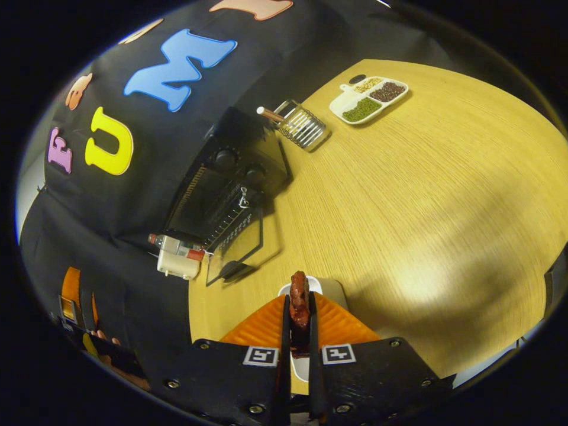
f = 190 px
How much farther from the viewer is the spot at pixel <150, 126> than the spot at pixel <399, 127> in cm?
27.7cm
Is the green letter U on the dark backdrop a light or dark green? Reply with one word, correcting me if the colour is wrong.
Yellow
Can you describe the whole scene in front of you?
I'm looking at a light wooden table through a wide, round lens, with my gripper holding a reddish-brown item over a white dish. A black oven with its door open stands on the table, along with a metal wire holder and a divided white dish of small foods. Colourful letters are fixed to a dark backdrop behind it all.
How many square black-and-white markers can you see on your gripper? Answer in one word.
Two
Could you estimate how far the oven at <229, 189> is from the camera in cm?
49.9cm
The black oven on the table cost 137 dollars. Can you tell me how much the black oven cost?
137 dollars
